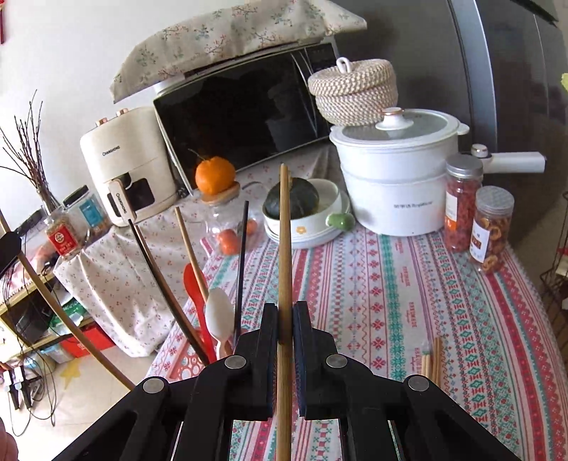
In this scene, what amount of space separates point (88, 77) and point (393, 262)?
110.9cm

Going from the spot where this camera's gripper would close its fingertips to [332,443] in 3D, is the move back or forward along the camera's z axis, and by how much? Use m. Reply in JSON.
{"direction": "forward", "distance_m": 0.080}

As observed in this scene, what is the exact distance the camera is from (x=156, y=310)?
2.240ft

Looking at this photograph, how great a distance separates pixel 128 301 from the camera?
67.7 centimetres

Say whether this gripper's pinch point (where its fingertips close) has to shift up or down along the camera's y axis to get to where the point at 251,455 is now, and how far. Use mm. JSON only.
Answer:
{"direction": "down", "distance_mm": 210}

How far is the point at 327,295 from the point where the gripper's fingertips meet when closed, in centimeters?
27.4

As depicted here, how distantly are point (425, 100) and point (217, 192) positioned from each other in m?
0.584

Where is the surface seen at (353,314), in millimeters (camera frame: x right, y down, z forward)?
(96, 108, 348)

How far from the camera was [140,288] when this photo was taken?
27.55 inches

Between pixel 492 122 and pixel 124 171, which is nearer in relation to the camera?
pixel 492 122

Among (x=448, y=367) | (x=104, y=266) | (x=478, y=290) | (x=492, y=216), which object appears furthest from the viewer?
(x=104, y=266)

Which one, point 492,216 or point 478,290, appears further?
point 478,290

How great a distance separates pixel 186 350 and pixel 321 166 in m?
0.581

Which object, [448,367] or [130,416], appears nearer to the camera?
[130,416]

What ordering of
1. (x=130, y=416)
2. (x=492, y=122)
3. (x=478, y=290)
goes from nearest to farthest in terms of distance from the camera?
(x=130, y=416)
(x=478, y=290)
(x=492, y=122)

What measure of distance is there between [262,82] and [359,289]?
1.643 ft

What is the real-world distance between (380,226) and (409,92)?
45.6 centimetres

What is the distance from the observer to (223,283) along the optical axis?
48.1cm

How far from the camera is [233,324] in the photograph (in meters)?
0.242

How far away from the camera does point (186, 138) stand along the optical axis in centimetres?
53.9

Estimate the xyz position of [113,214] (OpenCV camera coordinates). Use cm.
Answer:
(-48.6, -6.7, 61.8)

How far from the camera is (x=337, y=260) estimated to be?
44.6 centimetres

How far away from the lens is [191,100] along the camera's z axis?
1.637 feet

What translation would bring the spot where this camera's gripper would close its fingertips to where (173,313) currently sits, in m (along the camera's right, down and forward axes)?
(-0.124, 0.046, 0.129)

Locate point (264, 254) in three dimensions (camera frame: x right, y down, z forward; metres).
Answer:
(-0.041, 0.033, 0.520)

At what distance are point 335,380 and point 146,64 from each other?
60.6 cm

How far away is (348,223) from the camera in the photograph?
1.376 feet
